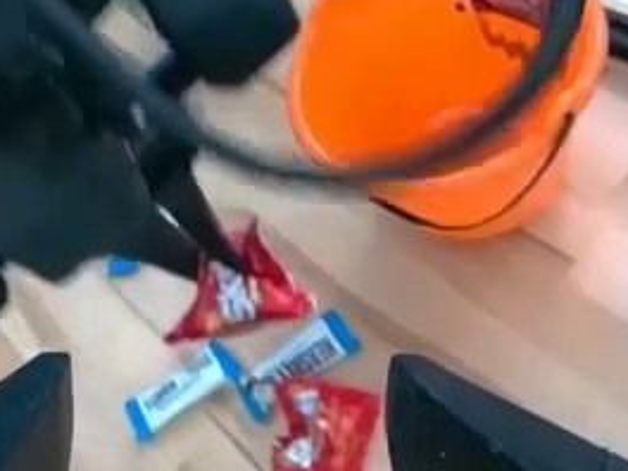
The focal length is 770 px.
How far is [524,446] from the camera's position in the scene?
0.08 m

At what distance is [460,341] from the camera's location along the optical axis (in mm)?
505

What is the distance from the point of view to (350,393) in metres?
0.51

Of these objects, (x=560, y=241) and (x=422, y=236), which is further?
(x=422, y=236)

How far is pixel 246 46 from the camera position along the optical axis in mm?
271

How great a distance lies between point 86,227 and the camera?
0.24m

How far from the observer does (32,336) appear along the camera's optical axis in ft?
2.06

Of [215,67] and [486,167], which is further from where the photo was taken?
[486,167]

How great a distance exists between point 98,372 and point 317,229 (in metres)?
0.20

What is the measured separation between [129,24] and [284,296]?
51.2cm

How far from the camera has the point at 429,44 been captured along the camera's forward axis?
524 millimetres

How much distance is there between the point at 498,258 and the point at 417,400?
1.423ft

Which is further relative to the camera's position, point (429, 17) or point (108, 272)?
point (108, 272)

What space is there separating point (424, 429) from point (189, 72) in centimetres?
20.9

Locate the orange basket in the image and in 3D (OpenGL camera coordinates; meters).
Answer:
(450, 70), at (0.087, 0.109, -0.541)

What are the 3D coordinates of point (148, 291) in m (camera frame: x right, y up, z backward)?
(-0.133, -0.044, -0.606)

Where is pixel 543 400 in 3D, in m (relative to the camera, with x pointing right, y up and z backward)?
(0.130, -0.096, -0.474)

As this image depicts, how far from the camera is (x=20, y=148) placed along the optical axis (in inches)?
9.00
